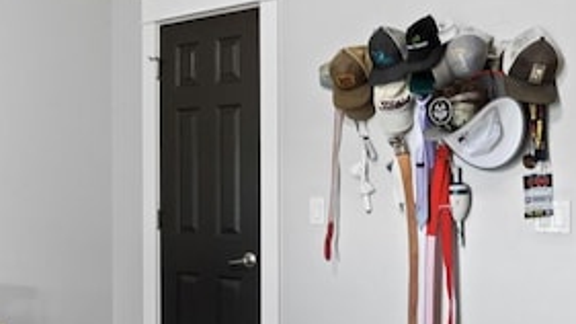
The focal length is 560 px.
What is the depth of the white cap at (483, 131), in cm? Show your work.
Edges: (457, 159), (523, 106)
Real size ~ 29.5 cm
Size in the image = sqrt((523 - 457)**2 + (159 - 106)**2) = 85 px
Distance from the camera = focal length * real size / size in the image = 560 * 29.5 / 85 = 194.4 cm
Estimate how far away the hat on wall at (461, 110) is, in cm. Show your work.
Edges: (423, 122), (490, 96)
Real size ~ 25.5 cm
Size in the image = sqrt((490 - 423)**2 + (122 - 96)**2) = 72 px
Distance from the camera = focal length * real size / size in the image = 560 * 25.5 / 72 = 198.3 cm
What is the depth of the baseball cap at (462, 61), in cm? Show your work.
Edges: (433, 68), (485, 68)
Real size ~ 18.1 cm
Size in the image = 485 - 433 = 52 px
Distance from the camera = focal length * real size / size in the image = 560 * 18.1 / 52 = 194.9 cm
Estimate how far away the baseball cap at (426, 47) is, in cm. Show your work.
Edges: (423, 16), (423, 70)
Real size ~ 19.7 cm
Size in the image = 70 - 16 = 54 px
Distance from the camera = focal length * real size / size in the image = 560 * 19.7 / 54 = 204.3 cm
